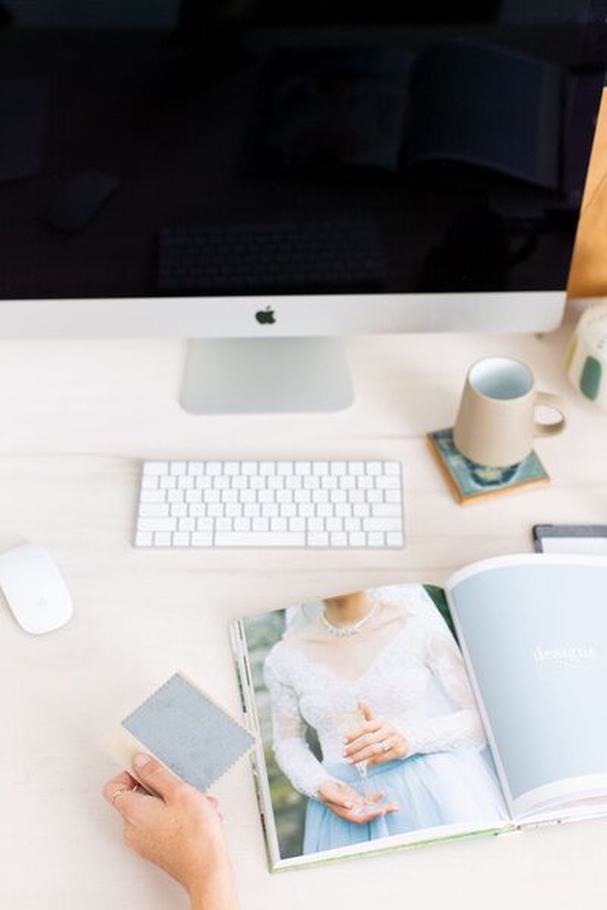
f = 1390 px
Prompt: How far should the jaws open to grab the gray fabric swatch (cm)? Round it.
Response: Approximately 7 cm.

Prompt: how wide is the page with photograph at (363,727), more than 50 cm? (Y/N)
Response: N.

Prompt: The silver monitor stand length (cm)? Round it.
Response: Approximately 19 cm.

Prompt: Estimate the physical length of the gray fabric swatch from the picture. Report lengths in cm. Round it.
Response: Approximately 10 cm.

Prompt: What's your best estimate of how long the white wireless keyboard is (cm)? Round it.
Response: Approximately 28 cm.

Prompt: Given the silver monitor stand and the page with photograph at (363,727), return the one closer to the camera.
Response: The page with photograph.

